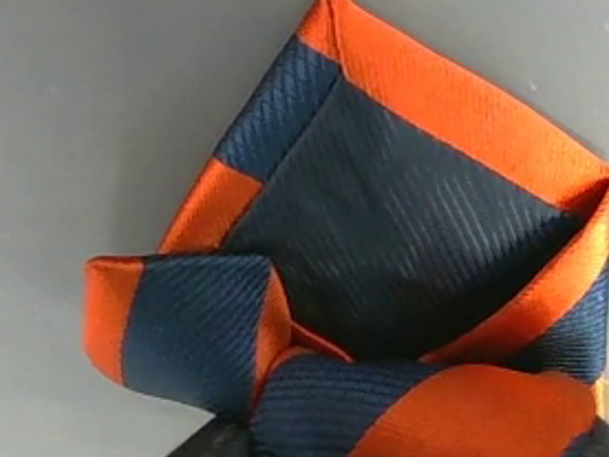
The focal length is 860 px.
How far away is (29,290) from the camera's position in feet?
0.450

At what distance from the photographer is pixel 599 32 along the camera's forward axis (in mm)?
108

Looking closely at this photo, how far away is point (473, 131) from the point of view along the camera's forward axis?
0.114 meters

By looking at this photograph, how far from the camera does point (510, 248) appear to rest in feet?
0.401

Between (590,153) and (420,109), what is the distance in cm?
2.6

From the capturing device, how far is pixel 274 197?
120 millimetres

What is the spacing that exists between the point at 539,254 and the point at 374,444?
0.036 meters

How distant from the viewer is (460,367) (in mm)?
123

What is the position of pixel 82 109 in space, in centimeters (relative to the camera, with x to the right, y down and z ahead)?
(-2.9, -1.5, 11.7)

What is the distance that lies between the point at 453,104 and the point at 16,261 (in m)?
0.069

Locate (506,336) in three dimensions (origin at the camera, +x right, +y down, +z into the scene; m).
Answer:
(0.030, 0.016, 0.126)

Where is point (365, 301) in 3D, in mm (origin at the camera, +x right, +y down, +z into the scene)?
(9, 11, 128)

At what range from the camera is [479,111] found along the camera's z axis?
0.113 meters

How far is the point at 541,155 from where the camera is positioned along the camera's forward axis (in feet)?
0.381

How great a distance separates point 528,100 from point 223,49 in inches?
1.59

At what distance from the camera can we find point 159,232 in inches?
5.09

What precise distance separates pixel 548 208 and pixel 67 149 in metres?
0.067
